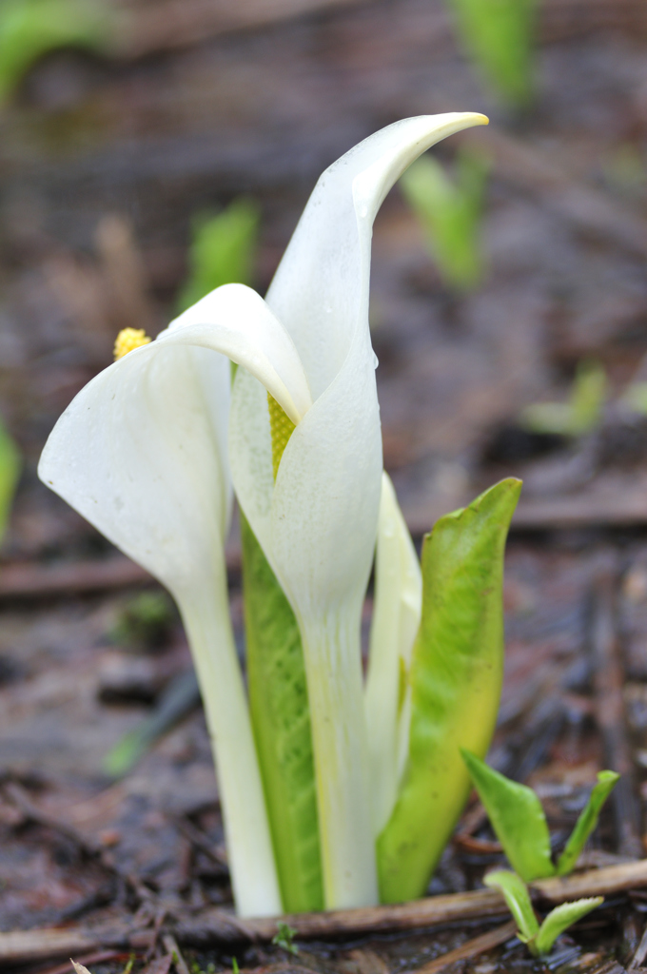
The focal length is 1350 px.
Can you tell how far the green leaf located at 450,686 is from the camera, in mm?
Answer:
It's about 304 millimeters away.
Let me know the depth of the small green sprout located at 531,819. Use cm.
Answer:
30.3 centimeters or so.
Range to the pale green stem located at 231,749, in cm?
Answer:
Maybe 31.6 centimeters.
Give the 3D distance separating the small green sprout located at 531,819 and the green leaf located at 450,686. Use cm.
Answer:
3.5 centimeters
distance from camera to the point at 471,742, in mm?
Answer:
I'd say 309 millimeters.
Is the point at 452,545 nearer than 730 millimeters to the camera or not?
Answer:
yes
